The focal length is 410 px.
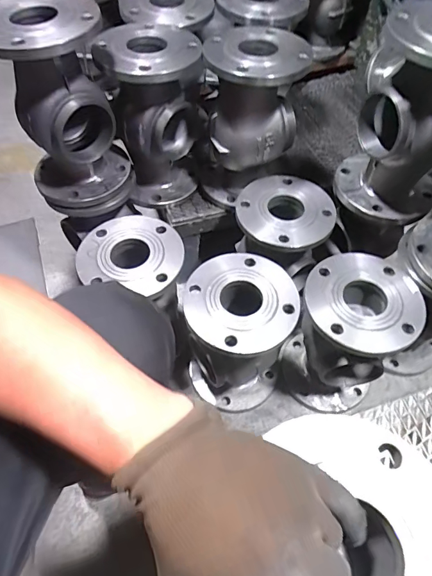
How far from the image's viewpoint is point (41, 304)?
0.300 m

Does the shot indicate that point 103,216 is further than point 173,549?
Yes

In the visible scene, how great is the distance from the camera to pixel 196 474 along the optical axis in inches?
9.81

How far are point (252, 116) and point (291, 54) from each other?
0.112m

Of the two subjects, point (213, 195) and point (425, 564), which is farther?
point (213, 195)

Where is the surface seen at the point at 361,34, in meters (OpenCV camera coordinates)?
(0.474, -0.828, 1.326)

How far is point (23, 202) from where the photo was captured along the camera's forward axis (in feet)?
3.472

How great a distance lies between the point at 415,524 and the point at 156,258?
497mm

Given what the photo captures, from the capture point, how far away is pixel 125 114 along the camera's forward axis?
0.769 metres

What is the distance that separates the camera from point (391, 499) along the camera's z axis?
0.293 meters

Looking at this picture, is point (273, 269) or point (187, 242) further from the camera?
point (187, 242)

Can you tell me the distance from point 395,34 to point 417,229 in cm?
30.3

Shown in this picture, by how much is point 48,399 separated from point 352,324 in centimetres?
46.5

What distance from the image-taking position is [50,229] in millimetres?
1051

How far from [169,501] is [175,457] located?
0.024m

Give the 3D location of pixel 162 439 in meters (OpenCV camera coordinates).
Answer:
(-0.033, 0.093, 0.253)

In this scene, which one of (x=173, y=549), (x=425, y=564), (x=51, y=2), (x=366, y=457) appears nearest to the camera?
(x=173, y=549)

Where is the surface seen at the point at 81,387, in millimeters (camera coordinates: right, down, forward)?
(-91, 66, 273)

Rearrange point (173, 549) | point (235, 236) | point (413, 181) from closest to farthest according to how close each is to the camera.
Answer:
1. point (173, 549)
2. point (413, 181)
3. point (235, 236)

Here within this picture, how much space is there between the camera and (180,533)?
0.779 ft

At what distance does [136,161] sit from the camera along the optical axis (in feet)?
2.544

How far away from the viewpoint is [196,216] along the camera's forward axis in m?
0.813

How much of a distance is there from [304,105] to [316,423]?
0.965 m
